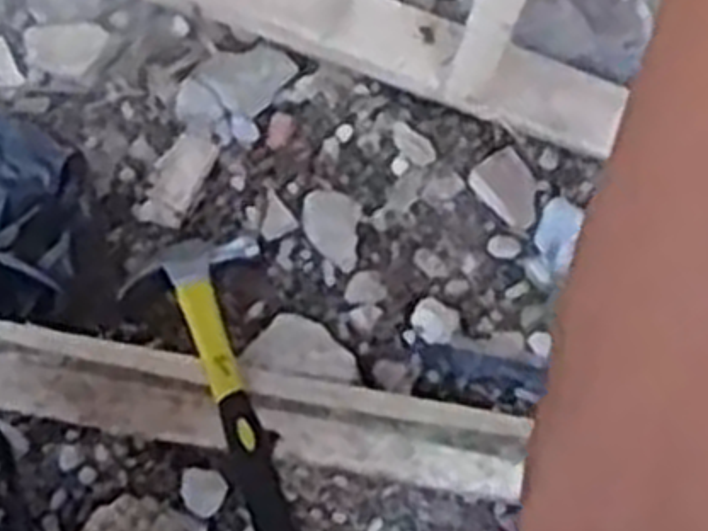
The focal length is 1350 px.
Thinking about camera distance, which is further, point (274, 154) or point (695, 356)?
point (274, 154)

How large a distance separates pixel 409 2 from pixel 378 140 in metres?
0.103

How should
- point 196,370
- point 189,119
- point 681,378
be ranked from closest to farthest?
point 681,378, point 196,370, point 189,119

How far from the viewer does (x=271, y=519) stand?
0.743 metres

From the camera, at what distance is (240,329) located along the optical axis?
872 millimetres

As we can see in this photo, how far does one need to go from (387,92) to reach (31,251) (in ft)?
0.861

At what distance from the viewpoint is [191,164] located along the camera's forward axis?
0.878m

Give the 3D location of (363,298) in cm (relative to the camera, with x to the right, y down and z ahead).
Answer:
(0.6, 2.2, 88.7)

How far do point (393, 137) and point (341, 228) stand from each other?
7.4 centimetres

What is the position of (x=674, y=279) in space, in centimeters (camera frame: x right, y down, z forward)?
(7.3, 0.3, 31.6)

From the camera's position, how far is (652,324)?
0.315 m

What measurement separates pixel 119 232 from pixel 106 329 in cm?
6.6

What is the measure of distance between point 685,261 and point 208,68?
62.1 centimetres

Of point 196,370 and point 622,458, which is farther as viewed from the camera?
point 196,370

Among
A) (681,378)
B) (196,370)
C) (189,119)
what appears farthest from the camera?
(189,119)

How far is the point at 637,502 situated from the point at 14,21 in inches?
27.73

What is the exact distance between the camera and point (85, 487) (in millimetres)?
842

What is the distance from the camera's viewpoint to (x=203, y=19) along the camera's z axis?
897 millimetres

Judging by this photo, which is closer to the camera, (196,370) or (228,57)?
(196,370)

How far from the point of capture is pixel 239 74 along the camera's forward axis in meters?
0.900

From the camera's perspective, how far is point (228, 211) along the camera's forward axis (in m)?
0.882

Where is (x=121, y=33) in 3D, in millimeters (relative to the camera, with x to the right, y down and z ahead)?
(-157, -157, 903)

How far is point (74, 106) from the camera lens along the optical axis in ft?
2.923
